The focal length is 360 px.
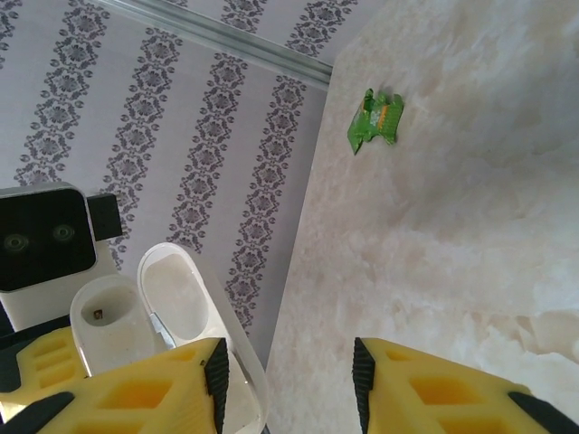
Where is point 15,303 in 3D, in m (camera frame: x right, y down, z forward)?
(-0.120, 0.036, 0.154)

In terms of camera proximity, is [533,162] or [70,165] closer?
[533,162]

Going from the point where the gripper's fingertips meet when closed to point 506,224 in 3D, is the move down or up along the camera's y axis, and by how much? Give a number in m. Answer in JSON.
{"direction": "up", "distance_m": 0.033}

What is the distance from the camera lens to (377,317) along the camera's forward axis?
1.206 feet

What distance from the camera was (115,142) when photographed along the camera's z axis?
664mm

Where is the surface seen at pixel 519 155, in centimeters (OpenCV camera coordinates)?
(16.3, -4.6, 24.9)

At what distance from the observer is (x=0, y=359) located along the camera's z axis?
128 mm

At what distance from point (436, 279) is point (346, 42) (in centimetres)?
53.3

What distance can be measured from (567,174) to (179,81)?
669 millimetres

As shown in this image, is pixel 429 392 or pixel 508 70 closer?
pixel 429 392

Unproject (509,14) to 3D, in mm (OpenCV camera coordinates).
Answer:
(182, -171, 291)

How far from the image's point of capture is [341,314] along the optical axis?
44.4 cm

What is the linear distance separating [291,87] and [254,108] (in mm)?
98

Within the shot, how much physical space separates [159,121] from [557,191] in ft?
2.143

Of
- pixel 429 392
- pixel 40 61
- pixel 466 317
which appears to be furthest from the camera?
pixel 40 61

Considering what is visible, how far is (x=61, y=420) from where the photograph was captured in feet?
0.184

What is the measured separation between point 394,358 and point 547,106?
0.245m

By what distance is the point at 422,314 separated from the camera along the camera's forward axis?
0.305 metres

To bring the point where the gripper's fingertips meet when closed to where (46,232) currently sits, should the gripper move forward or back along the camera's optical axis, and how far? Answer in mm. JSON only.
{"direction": "forward", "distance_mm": 62}

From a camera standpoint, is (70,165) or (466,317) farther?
(70,165)

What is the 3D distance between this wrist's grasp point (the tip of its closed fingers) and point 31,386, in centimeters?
8.5

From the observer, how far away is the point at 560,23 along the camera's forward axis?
0.800ft

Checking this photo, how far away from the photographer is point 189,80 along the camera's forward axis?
706 millimetres

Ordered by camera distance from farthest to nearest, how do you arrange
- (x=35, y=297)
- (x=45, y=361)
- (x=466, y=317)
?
(x=466, y=317), (x=35, y=297), (x=45, y=361)

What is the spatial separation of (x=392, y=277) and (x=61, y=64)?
2.234 ft

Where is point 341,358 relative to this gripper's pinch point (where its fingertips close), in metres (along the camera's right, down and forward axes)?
(0.060, 0.127, 0.324)

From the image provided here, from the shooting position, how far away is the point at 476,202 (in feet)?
0.913
